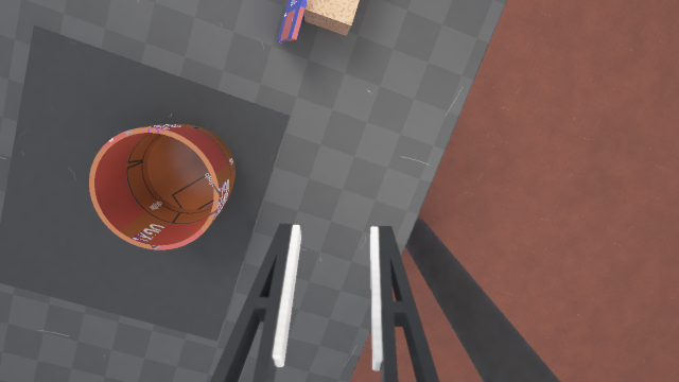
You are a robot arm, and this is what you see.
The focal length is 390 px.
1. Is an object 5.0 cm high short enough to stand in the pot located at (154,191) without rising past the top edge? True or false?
True
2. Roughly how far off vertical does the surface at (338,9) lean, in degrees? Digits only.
90
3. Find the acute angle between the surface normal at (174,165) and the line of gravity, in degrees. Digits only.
0
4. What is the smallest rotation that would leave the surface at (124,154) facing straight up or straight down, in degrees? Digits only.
88
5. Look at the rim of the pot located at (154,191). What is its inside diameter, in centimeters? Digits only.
9.6
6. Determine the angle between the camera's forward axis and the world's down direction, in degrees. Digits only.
14
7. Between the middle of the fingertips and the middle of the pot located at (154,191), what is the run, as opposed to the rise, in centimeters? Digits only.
14.4
